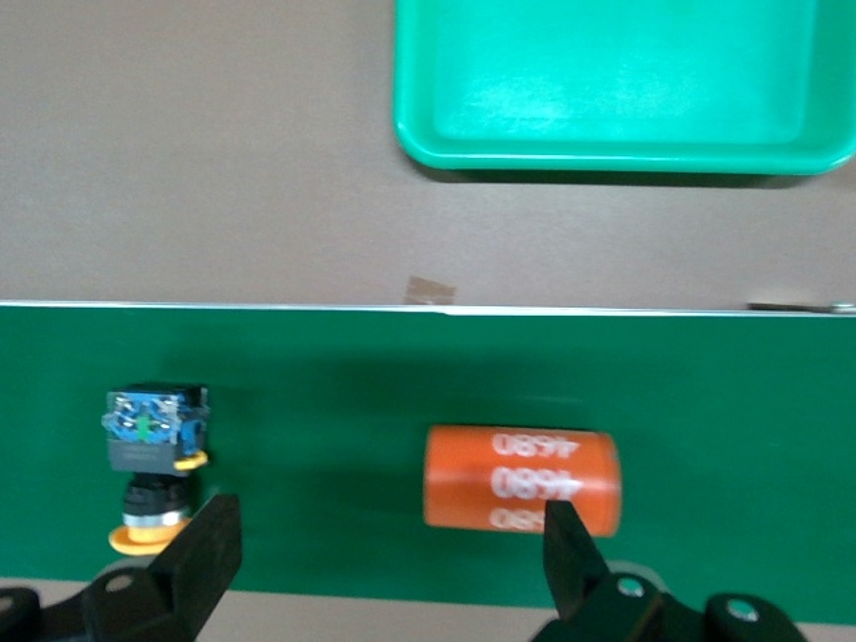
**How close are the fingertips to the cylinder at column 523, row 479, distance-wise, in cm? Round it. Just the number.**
7

